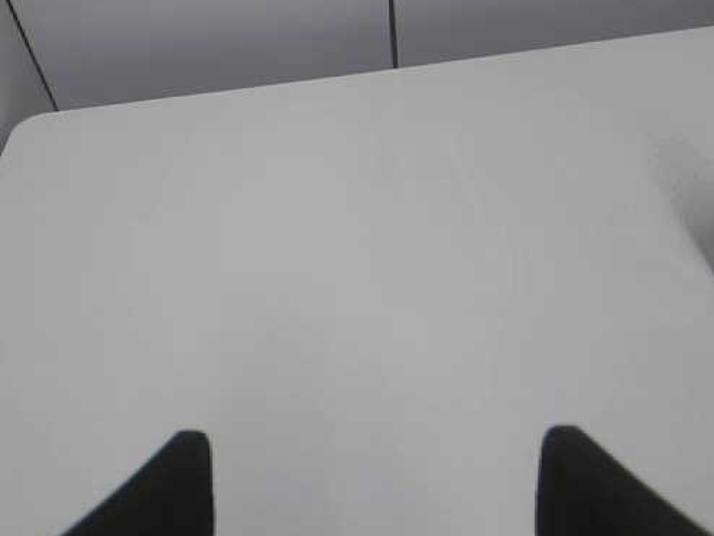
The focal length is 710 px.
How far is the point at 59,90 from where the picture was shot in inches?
32.44

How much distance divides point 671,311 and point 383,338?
19.1 cm

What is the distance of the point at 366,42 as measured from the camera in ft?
2.674

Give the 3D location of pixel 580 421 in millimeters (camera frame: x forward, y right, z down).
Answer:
(419, 131, 90)

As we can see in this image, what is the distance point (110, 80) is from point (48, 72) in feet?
0.219

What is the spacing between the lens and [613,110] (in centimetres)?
64.9

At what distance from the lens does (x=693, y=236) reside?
0.522 metres

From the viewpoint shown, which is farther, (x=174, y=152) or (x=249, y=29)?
(x=249, y=29)

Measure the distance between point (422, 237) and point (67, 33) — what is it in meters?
0.491

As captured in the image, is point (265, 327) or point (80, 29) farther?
point (80, 29)

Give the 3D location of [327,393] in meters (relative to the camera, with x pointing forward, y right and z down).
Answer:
(0.450, -0.019, 0.080)

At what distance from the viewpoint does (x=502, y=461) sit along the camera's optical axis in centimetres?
40.5

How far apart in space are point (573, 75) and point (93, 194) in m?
0.465

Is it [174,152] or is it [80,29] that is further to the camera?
[80,29]

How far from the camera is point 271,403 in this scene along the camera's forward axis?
448mm

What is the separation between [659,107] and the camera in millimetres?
644

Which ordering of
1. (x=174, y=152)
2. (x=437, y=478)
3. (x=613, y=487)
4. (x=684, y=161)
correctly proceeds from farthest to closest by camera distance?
(x=174, y=152) > (x=684, y=161) > (x=437, y=478) > (x=613, y=487)

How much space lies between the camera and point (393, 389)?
0.448 m

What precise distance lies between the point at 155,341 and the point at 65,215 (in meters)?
0.184

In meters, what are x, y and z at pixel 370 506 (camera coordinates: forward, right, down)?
(0.392, 0.008, 0.131)

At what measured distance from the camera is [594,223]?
541 mm

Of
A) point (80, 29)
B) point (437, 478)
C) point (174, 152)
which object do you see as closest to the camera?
point (437, 478)

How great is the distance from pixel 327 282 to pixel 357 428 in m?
0.128
